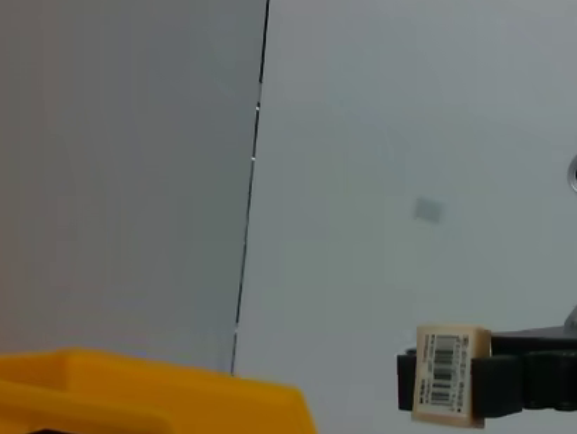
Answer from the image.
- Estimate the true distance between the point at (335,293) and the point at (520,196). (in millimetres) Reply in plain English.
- Measured in 3D, the distance from the point at (335,293) to the point at (520,196) is 212mm.
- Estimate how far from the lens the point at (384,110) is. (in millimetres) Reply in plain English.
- Seen from the camera, the point at (384,110) lies at a depth of 886mm.
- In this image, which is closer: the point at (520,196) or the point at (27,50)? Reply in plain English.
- The point at (520,196) and the point at (27,50) differ in depth, and the closer of them is the point at (27,50).
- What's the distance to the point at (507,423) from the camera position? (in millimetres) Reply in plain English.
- In camera coordinates, the point at (507,423) has a depth of 816mm.
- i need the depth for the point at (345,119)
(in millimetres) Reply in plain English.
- From the look of it, the point at (345,119) is 902mm from the camera.
